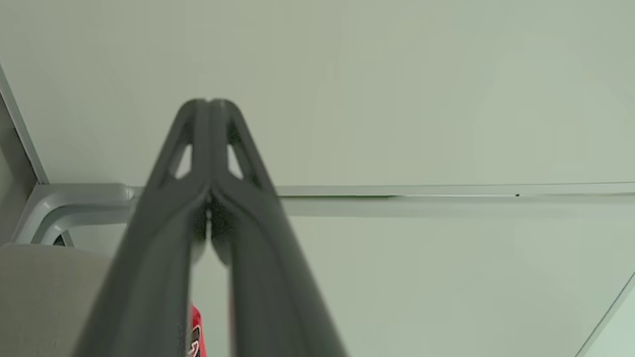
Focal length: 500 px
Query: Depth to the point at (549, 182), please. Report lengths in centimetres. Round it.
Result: approximately 97 cm
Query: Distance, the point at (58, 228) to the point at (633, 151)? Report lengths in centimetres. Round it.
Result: approximately 103 cm
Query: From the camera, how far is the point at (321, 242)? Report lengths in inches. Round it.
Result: approximately 41 in
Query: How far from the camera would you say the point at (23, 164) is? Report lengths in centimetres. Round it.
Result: approximately 93 cm
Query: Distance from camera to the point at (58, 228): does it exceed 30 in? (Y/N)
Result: Y
